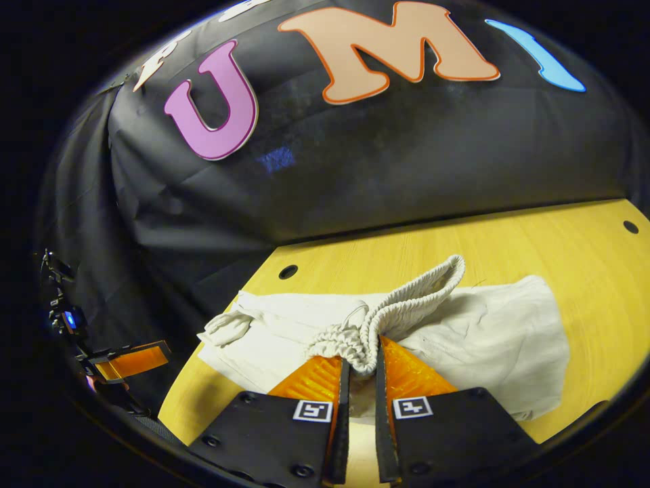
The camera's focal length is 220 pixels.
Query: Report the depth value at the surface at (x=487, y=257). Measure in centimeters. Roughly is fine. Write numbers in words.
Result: thirty centimetres
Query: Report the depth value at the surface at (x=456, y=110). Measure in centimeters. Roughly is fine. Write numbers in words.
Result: twenty-eight centimetres
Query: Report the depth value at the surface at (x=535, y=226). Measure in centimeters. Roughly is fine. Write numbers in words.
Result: twenty-nine centimetres
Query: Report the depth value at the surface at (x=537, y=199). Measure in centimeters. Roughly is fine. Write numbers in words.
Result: thirty-two centimetres
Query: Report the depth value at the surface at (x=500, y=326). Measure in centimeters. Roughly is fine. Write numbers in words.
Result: fifteen centimetres
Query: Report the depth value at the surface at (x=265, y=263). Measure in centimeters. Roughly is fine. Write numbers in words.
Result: sixty-three centimetres
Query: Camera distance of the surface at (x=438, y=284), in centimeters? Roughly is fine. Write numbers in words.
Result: sixteen centimetres
